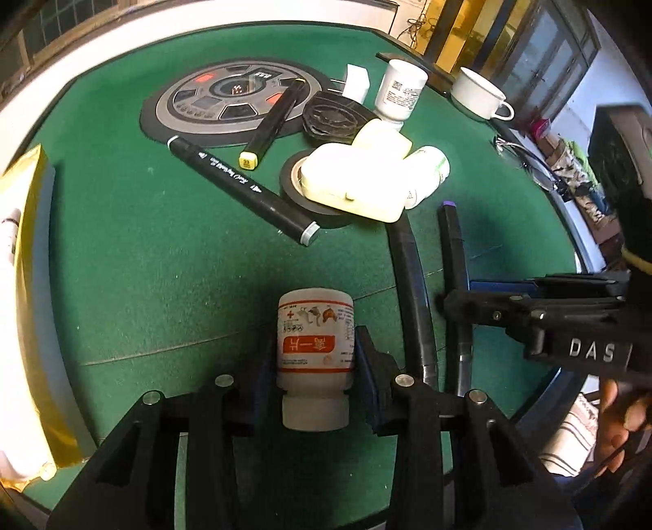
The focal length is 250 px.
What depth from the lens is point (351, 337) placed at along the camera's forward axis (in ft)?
0.325

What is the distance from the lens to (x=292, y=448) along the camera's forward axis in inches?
4.13

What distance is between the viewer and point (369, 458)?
0.348ft

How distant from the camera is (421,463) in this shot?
42 millimetres

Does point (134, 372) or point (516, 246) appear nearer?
point (134, 372)

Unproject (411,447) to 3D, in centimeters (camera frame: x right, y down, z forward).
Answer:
(2.5, 4.5, 4.8)

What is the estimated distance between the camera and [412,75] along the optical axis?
0.140 metres

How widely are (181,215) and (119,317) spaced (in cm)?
7.8

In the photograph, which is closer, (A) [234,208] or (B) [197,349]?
(B) [197,349]

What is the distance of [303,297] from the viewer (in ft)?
0.332

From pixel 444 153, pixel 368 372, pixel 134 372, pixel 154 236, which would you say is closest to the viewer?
pixel 368 372

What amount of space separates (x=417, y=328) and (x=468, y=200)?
0.144 m

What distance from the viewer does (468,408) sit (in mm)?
58

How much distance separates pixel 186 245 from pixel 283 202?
0.066m

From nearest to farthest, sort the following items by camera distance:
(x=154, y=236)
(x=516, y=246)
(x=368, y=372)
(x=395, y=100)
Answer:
(x=368, y=372) < (x=154, y=236) < (x=395, y=100) < (x=516, y=246)

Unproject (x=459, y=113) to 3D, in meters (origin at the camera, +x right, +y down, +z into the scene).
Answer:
(0.222, -0.236, 0.281)

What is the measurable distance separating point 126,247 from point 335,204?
0.139 m

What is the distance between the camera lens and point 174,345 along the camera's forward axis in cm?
11.7

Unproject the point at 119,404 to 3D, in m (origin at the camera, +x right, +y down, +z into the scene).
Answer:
(-0.111, 0.078, 0.095)

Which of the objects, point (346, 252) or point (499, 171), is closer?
point (346, 252)

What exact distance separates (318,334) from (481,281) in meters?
0.128

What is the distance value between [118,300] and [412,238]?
19.1 cm

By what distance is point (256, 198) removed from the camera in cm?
14.6
